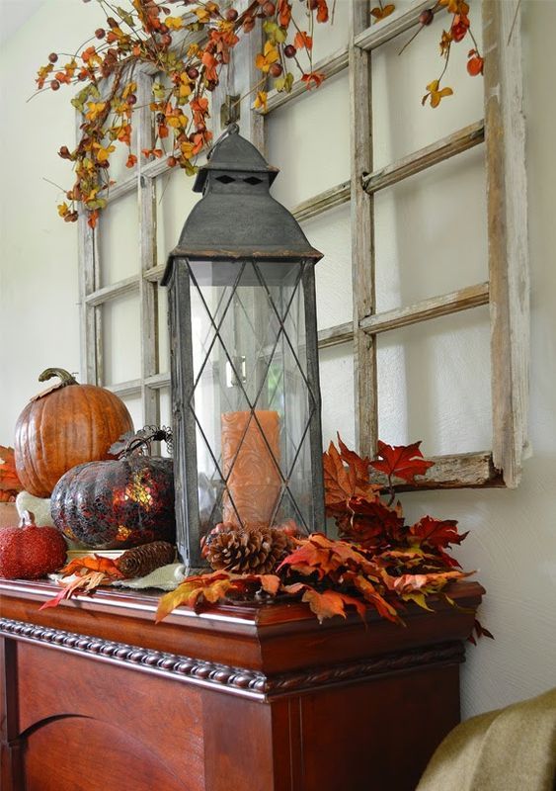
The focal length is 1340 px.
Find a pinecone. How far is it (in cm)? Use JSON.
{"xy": [247, 549], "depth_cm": 161.7}
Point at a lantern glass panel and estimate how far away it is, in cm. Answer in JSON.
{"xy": [251, 392], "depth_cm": 176.0}
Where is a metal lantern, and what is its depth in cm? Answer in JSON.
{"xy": [242, 356], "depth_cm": 176.9}
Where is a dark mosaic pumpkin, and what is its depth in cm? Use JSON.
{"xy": [117, 502], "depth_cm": 193.4}
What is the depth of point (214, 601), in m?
1.549
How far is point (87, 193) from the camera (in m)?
2.835
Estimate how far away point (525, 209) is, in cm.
177.4
